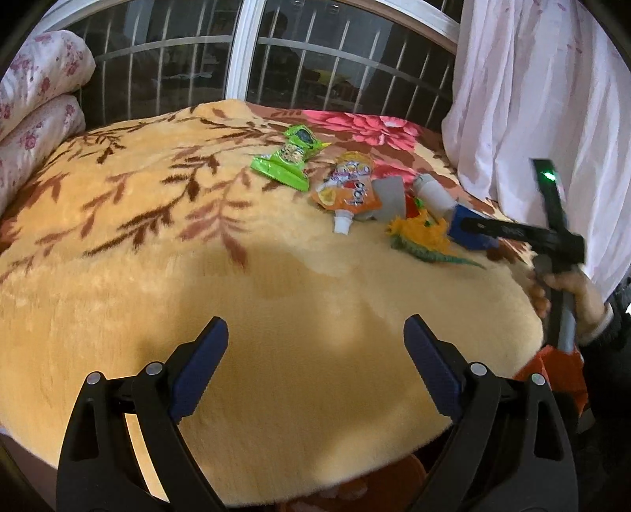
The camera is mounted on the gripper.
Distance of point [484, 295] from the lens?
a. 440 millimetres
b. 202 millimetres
b
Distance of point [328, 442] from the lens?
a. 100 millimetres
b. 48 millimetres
a
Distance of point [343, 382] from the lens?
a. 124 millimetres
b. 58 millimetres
a
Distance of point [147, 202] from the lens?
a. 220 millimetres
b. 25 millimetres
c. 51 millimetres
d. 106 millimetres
a
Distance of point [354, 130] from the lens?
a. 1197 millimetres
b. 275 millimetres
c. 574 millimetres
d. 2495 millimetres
c
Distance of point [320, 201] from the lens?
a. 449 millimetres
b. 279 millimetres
b
